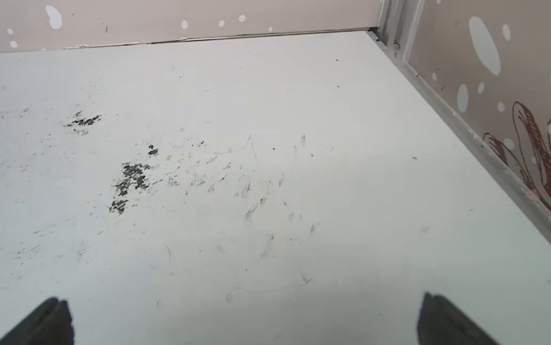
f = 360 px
Is pixel (x=44, y=291) nearer the camera than pixel (x=278, y=76), or is it the reverse?
A) pixel (x=44, y=291) B) pixel (x=278, y=76)
A) pixel (x=44, y=291)
Work out how far pixel (x=507, y=16) is from the camera's viewpoint.
A) 50.4 centimetres B) 33.3 centimetres
B) 33.3 centimetres
how much deeper in the frame is pixel (x=502, y=200) than pixel (x=274, y=311)
A) 20.2 centimetres B) 11.5 centimetres C) 6.5 centimetres D) 35.4 centimetres
C) 6.5 centimetres
Is pixel (x=329, y=156) or pixel (x=204, y=339) the nearer one?
A) pixel (x=204, y=339) B) pixel (x=329, y=156)
A) pixel (x=204, y=339)
what is distance between pixel (x=502, y=200) and pixel (x=278, y=76)
A) 45.6 centimetres B) 22.3 centimetres C) 10.9 centimetres
B) 22.3 centimetres
